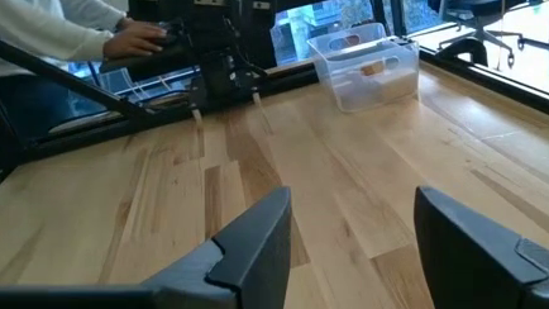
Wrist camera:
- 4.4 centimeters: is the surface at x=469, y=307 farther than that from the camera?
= yes
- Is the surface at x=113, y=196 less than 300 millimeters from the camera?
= no
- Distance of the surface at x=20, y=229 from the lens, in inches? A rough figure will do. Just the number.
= 21
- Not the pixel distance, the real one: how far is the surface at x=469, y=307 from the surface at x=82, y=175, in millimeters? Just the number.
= 638
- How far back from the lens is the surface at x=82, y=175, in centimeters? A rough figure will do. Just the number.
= 63
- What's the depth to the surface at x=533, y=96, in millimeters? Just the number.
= 475
